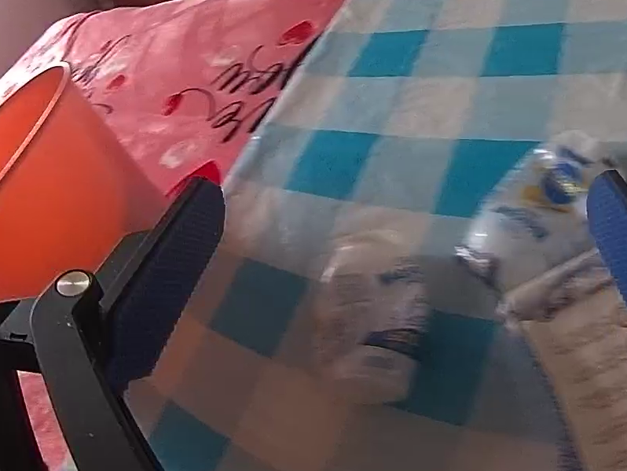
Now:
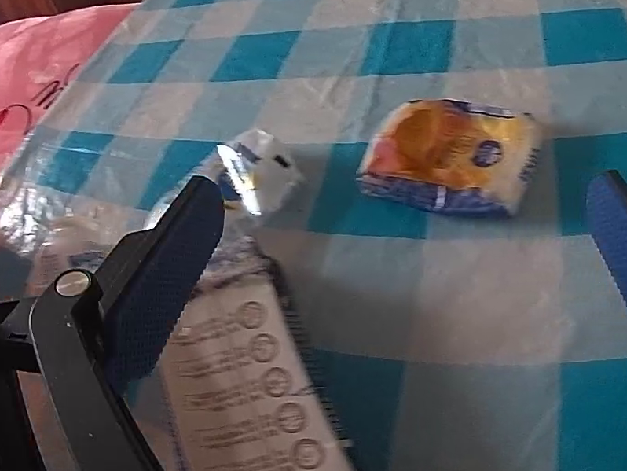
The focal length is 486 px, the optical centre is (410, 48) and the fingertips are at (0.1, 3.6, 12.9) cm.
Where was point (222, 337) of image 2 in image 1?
[602, 340]
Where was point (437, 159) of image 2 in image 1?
out of view
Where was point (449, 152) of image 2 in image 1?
out of view
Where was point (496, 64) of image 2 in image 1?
out of view
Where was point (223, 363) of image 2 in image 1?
[606, 363]
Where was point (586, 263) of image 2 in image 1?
out of view
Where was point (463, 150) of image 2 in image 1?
out of view
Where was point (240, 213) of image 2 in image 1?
[577, 216]
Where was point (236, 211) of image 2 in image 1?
[573, 215]
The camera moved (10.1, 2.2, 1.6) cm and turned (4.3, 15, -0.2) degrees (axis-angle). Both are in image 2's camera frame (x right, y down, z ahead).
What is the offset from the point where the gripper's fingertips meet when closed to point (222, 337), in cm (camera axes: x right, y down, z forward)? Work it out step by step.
Same point in image 1: (602, 340)
Lens distortion: too large to triangulate
Depth by eye ≈ 14.3 cm
Right of the camera ≈ -6.8 cm
Down from the camera ≈ 10.5 cm
Offset = (right, down, depth) − fingertips = (-6.8, 10.5, 14.3) − (0.1, 3.6, 12.9) = (-6.9, 6.9, 1.4) cm
Would the fingertips close on that exact spot? no
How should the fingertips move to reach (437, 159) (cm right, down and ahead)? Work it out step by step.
Same point in image 1: out of view, so can't triangulate
Depth by eye ≈ 21.8 cm
Right of the camera = (x − centre x) × depth / focal length = (437 − 410) × 21.8 / 486 = 1.2 cm
Down from the camera = (y − centre y) × depth / focal length = (159 − 48) × 21.8 / 486 = 5.0 cm
Offset = (right, down, depth) − fingertips = (1.2, 5.0, 21.8) − (0.1, 3.6, 12.9) = (1.1, 1.4, 8.9) cm
Would the fingertips close on that exact spot? no
